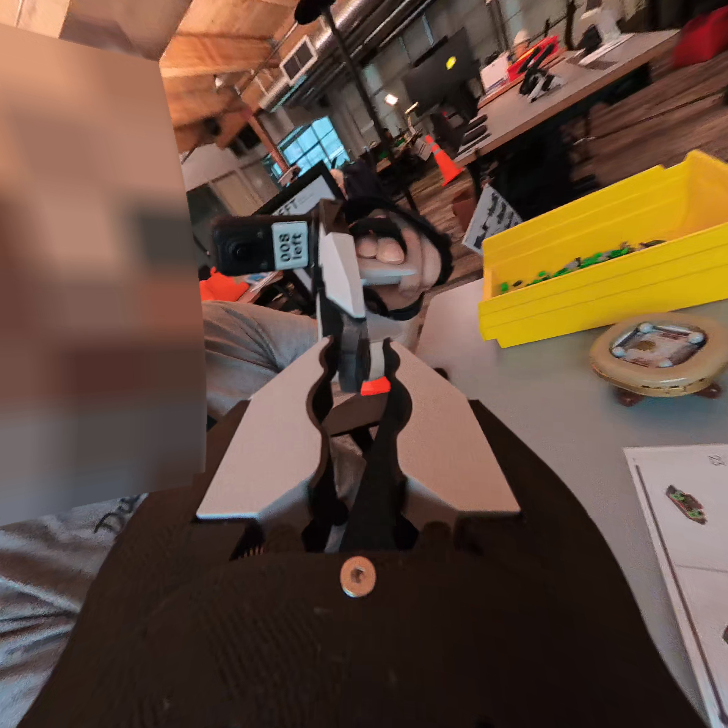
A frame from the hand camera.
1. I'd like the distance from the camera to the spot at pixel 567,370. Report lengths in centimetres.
About 39.0 cm.
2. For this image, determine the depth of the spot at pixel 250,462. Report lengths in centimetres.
7.5 cm, roughly.
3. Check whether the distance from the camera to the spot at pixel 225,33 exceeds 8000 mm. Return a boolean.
false
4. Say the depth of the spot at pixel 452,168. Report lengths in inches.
Looks like 177.4 in.
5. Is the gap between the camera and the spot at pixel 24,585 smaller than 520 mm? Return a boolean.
true
